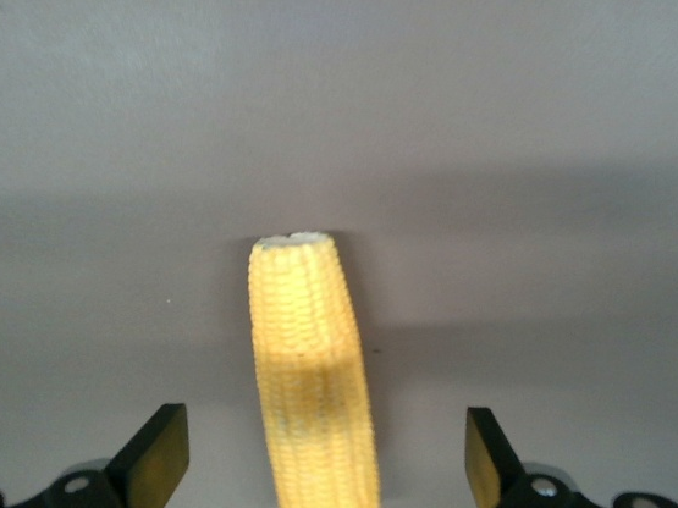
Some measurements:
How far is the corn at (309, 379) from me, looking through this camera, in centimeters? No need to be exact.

Depth: 20 centimeters.

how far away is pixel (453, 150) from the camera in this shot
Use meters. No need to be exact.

Around 0.20 meters.

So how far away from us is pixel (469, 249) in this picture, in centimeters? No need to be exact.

Looks like 22 centimeters.

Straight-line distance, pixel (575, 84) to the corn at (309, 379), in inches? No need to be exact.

Best guess: 7 inches.

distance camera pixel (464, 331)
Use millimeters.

It's roughly 229 millimeters from the lens.

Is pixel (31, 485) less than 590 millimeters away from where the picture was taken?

Yes.

